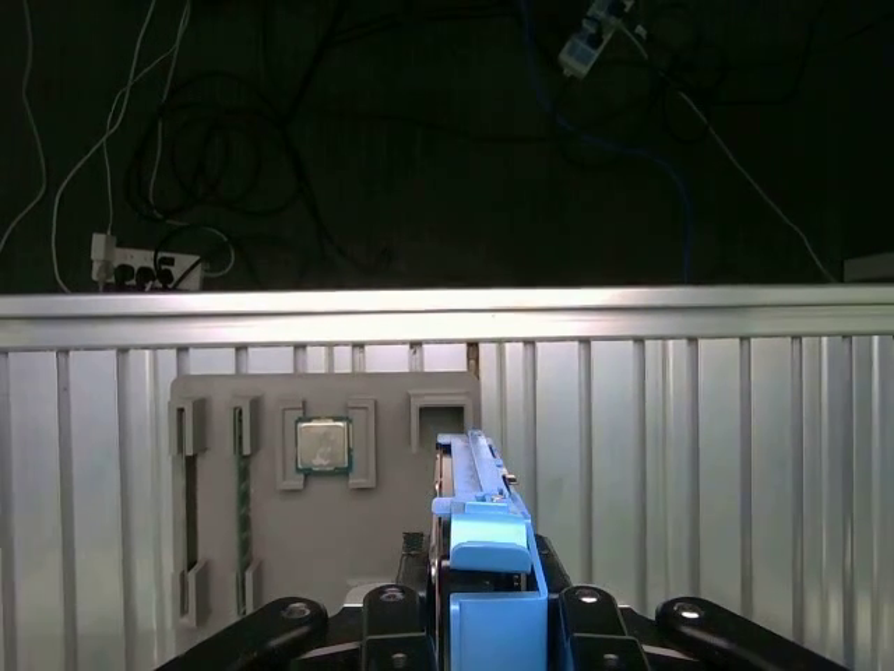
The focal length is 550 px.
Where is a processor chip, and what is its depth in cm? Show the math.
Pixel: (323, 445)
Opposite edges: (295, 445), (352, 445)
Size in the image = 352 - 295 = 57 px
True size ≈ 3.7 cm
Distance from the camera = focal length · true size / size in the image = 550 · 3.7 / 57 = 35.7 cm
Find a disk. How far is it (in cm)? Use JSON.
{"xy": [486, 545], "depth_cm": 12.0}
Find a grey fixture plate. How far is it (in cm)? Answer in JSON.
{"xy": [377, 531], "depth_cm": 37.4}
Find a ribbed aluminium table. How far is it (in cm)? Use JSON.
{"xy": [700, 418], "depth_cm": 39.7}
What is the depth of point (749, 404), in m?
0.399
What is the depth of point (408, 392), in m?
0.366
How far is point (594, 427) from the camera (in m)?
0.392
